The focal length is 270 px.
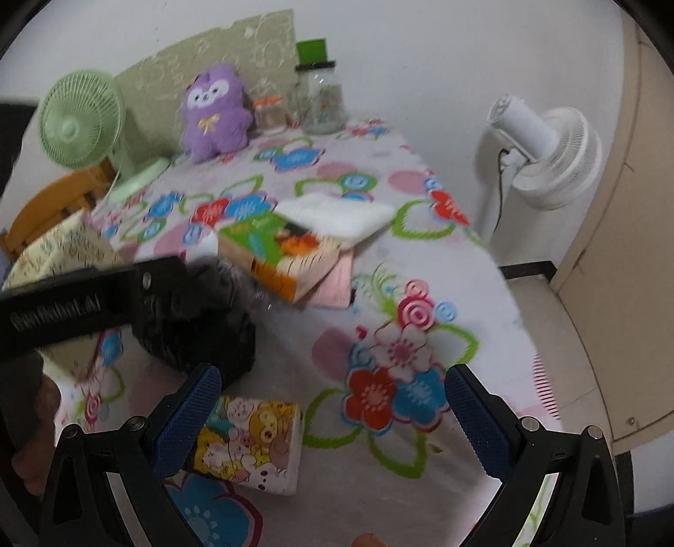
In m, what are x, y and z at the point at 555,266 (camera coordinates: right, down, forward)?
(1.074, -0.055, 1.005)

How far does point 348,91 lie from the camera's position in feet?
1.65

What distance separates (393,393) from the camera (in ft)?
0.47

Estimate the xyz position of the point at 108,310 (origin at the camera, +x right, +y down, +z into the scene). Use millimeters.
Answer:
(-87, 13, 75)

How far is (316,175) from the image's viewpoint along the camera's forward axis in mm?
333

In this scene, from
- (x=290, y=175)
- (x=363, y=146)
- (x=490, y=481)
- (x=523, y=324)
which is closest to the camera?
(x=490, y=481)

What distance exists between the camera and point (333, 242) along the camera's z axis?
190 mm

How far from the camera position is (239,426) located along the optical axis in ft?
0.38

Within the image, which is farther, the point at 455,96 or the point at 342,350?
the point at 455,96

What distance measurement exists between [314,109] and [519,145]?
0.44 meters

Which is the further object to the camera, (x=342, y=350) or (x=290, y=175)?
(x=290, y=175)

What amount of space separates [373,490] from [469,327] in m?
0.12

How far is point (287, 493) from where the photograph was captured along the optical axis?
9.6 cm

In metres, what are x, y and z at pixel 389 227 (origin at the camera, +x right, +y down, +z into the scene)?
(0.049, -0.043, 0.246)

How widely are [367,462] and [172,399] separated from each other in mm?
105

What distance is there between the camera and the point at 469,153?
0.62 meters

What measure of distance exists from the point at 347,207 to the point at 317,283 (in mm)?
69

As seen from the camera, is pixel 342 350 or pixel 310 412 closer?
pixel 310 412

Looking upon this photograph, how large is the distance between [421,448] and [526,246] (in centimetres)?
111.0

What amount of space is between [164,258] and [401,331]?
14.9cm

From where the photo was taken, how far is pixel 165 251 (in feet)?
0.87

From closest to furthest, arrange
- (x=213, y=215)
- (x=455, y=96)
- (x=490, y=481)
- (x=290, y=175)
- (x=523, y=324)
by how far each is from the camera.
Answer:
1. (x=490, y=481)
2. (x=523, y=324)
3. (x=213, y=215)
4. (x=290, y=175)
5. (x=455, y=96)

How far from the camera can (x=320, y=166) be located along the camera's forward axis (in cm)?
35.0
